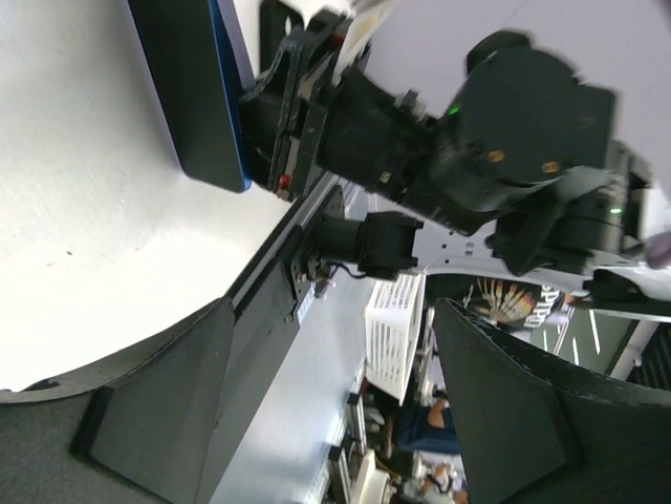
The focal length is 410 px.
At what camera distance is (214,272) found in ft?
1.199

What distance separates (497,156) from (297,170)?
0.120 meters

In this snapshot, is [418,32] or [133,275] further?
[418,32]

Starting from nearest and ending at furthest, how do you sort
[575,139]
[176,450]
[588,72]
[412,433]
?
[176,450] < [575,139] < [588,72] < [412,433]

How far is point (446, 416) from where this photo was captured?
2998 millimetres

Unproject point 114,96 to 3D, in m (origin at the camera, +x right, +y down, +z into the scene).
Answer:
(-0.133, -0.097, 0.243)

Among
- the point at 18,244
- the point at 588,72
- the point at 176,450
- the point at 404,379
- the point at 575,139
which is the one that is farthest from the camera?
the point at 404,379

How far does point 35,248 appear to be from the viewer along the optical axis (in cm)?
21.0

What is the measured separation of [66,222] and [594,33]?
0.693m

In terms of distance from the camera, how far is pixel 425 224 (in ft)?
1.688

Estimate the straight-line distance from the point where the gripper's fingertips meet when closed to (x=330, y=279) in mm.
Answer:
501

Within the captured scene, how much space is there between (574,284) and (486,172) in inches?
11.93

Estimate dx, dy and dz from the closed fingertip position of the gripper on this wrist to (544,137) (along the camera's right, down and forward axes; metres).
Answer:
(0.086, -0.067, 0.017)

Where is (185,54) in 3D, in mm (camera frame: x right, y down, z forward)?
(-89, -119, 238)

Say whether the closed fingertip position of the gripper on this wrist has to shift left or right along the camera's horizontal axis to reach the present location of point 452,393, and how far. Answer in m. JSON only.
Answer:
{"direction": "right", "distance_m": 0.036}

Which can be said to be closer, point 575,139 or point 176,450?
point 176,450

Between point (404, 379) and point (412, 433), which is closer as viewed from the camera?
point (404, 379)

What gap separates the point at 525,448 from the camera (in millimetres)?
75

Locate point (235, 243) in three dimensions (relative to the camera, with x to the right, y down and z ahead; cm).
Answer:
(-9.8, -1.5, 39.1)

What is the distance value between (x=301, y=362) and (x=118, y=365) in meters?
0.524

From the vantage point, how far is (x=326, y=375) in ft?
2.365

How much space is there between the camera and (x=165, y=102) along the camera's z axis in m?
0.269

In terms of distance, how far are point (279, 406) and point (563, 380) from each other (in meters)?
0.509

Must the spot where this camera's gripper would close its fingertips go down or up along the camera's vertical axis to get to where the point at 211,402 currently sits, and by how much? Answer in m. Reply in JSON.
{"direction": "down", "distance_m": 0.026}

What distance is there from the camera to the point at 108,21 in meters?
0.231

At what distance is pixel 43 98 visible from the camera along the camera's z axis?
0.204 m

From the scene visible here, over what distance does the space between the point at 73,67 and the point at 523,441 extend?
0.858 feet
